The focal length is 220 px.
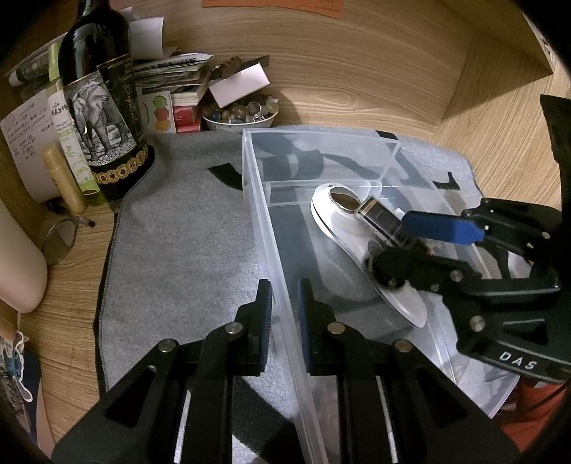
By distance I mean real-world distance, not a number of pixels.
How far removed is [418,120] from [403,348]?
1.648ft

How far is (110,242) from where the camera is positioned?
159 millimetres

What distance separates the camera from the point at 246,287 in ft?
0.532

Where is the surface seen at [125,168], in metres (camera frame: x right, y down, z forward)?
(-0.149, -0.058, 0.157)

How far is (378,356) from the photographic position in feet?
0.209

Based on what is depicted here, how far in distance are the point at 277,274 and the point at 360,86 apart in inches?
15.00

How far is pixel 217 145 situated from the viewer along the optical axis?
23.5cm

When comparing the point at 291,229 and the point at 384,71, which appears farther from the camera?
the point at 384,71

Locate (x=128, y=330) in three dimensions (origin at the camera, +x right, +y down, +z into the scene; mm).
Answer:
(-120, 76, 123)

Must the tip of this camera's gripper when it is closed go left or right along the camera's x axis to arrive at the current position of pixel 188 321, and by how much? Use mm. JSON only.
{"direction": "left", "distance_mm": 70}

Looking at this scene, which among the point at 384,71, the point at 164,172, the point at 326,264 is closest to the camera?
the point at 326,264

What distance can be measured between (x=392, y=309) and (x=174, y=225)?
0.682 ft

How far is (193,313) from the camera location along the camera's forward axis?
143 millimetres

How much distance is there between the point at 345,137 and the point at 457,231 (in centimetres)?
12.4

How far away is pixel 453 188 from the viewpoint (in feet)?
0.999

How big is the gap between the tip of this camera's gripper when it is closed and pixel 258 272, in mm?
46

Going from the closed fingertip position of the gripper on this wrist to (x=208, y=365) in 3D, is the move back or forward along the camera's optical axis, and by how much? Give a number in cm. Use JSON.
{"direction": "back", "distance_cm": 7.4}

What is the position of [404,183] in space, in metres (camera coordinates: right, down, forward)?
(0.120, -0.049, 0.195)

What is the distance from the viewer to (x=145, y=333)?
0.126m

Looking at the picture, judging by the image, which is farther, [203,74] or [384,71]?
[384,71]

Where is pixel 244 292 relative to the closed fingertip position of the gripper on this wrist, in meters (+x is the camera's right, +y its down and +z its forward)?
(-0.031, 0.012, 0.029)

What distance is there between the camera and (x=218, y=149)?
236 millimetres

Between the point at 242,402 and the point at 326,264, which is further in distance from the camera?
the point at 326,264

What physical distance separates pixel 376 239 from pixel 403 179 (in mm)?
81

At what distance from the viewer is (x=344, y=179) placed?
0.736 feet

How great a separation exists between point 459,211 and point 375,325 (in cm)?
25.6

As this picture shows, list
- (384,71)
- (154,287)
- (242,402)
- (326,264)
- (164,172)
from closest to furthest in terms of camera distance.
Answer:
1. (242,402)
2. (154,287)
3. (326,264)
4. (164,172)
5. (384,71)
